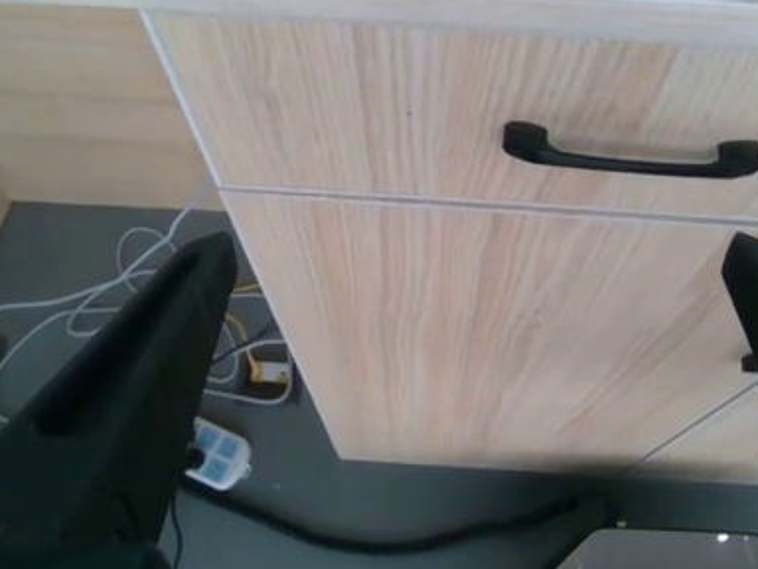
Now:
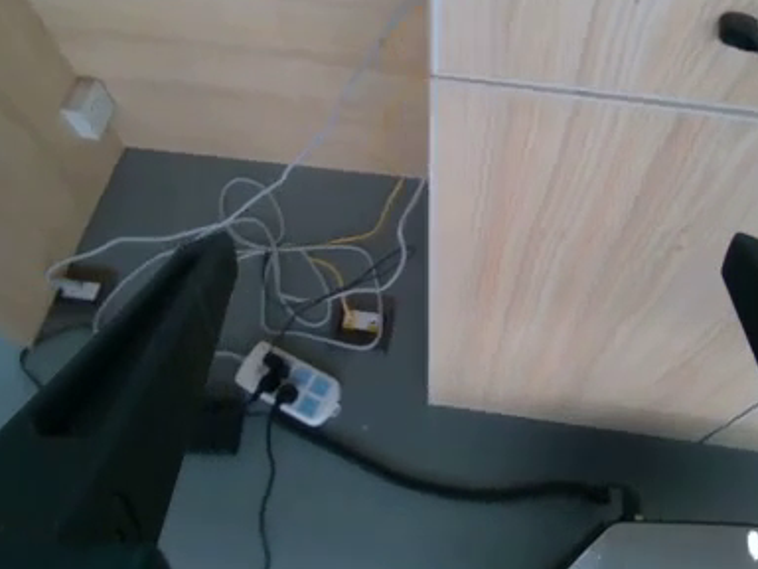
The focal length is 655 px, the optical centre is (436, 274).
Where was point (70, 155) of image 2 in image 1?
out of view
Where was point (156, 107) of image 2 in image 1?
[37, 161]
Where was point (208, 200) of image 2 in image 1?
[103, 254]
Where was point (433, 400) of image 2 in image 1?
[343, 455]
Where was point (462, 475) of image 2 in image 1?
[379, 530]
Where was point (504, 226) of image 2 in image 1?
[352, 313]
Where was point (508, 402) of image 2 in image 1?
[418, 454]
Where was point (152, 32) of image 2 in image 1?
[18, 87]
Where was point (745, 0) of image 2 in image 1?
[525, 111]
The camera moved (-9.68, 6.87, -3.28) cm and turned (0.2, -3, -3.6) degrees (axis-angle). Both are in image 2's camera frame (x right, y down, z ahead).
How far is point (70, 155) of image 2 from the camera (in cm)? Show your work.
Same point in image 1: out of view, so can't triangulate
Estimated depth ~ 109.2 cm
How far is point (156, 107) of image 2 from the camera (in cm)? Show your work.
Same point in image 1: (37, 161)
Lens distortion: small
Corrected for the turn = (37, 161) rotated by (-0.2, 3, 3.6) degrees = (90, 144)
Shift in x = 90 - 156 = -66 px
Pixels from centre = 90 - 436 = -346 px
Depth = (focal length * move right - pixels from centre * move ahead) / shift = (655 * (-9.68) - (-346) * (-3.28)) / (-66) = (-6340.4 - 1134.88) / (-66) = -7475.28 / (-66) = 113.3 cm
